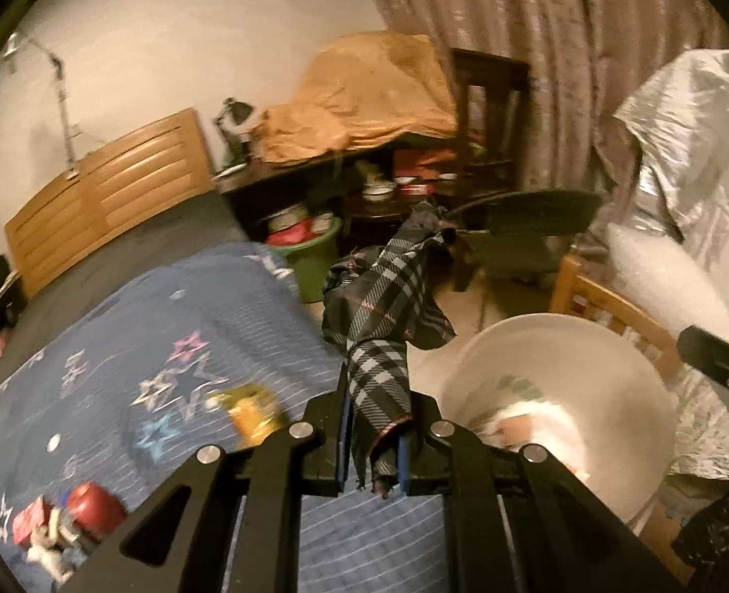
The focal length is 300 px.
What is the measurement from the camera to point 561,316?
0.30 m

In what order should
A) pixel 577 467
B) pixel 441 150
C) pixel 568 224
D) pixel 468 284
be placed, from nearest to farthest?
pixel 577 467, pixel 568 224, pixel 441 150, pixel 468 284

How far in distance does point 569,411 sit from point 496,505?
1.351 feet

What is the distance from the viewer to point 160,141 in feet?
4.03

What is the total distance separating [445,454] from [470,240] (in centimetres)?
98.2

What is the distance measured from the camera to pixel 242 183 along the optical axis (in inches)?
42.76

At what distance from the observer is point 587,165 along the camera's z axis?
2.617 feet

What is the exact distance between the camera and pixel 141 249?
96.6 cm

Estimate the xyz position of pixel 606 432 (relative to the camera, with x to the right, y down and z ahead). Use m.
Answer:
(0.309, 0.174, 0.261)

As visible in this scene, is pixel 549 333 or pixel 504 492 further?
pixel 549 333

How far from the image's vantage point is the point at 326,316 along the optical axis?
0.12 metres

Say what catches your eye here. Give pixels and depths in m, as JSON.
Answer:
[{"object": "white bin", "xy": [556, 368], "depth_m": 0.334}, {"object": "blurred yellow packet", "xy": [253, 410], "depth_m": 0.249}, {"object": "bed", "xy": [126, 358], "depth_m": 0.409}, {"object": "dark plaid cloth", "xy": [378, 309], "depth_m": 0.112}]

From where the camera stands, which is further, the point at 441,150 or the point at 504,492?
the point at 441,150

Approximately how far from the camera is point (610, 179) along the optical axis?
74.0cm

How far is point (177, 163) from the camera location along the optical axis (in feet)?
4.36

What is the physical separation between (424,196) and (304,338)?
2.530 ft

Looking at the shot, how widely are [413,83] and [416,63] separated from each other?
7.95 inches

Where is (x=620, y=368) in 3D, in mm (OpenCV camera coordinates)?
(296, 83, 247)
